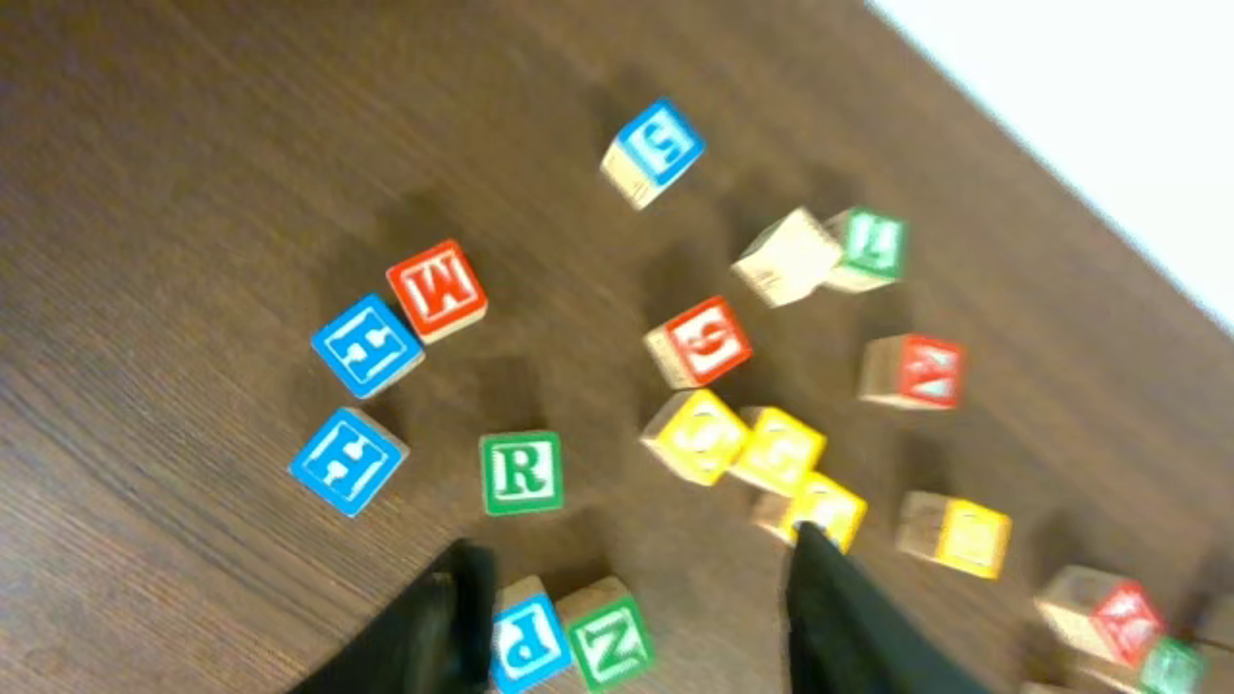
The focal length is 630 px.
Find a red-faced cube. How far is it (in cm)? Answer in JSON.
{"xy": [434, 282], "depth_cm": 24.7}
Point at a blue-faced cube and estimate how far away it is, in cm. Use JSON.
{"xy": [371, 349], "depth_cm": 23.9}
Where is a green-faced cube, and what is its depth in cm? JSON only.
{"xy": [521, 455], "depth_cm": 24.8}
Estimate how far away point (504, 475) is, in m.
0.245
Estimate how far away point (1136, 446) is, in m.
0.355
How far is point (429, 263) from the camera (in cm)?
24.8
